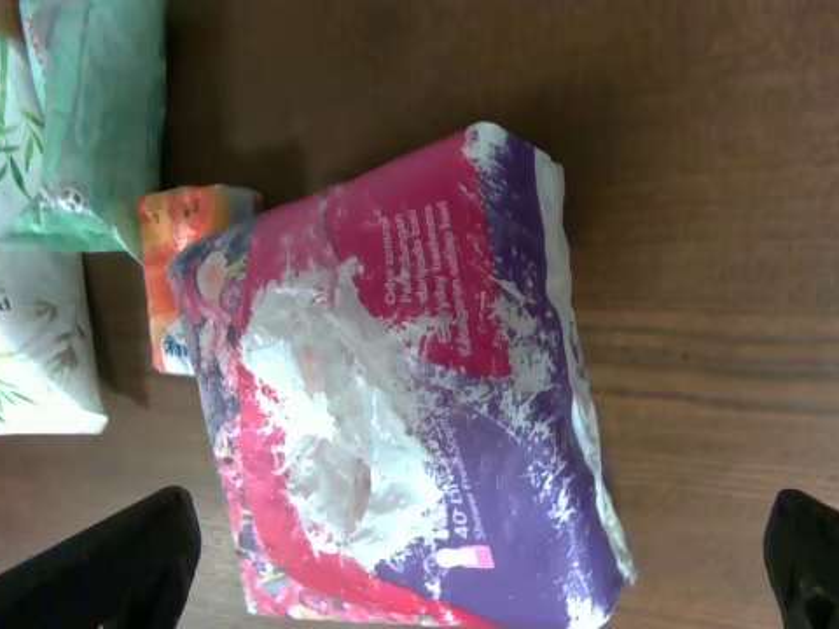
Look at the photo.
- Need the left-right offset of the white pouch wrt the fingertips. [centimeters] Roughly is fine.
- 21 cm left.
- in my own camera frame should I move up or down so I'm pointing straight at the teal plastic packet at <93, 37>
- Up.
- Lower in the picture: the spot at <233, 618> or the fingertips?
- The spot at <233, 618>.
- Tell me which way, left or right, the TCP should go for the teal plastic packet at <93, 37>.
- Left.
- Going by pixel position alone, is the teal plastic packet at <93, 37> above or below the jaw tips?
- Above.
